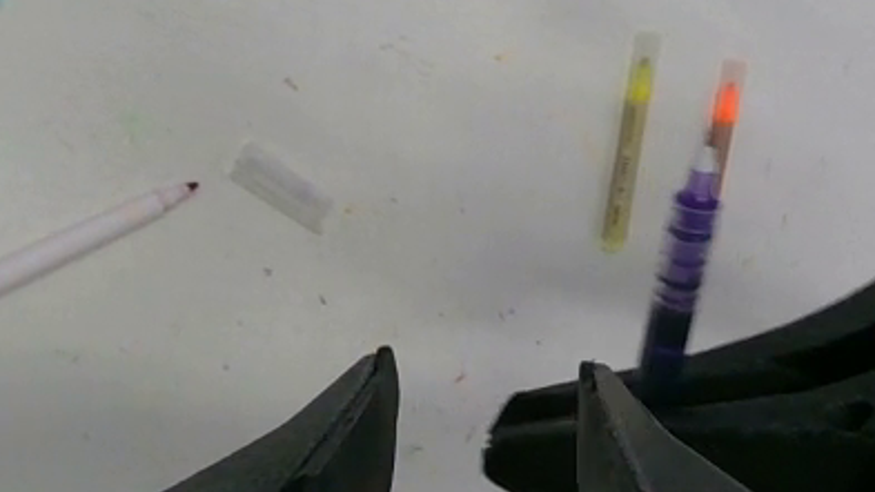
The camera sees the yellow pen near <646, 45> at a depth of 476 millimetres.
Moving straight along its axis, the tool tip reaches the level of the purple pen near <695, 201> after 34 millimetres.
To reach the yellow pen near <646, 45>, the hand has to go right.
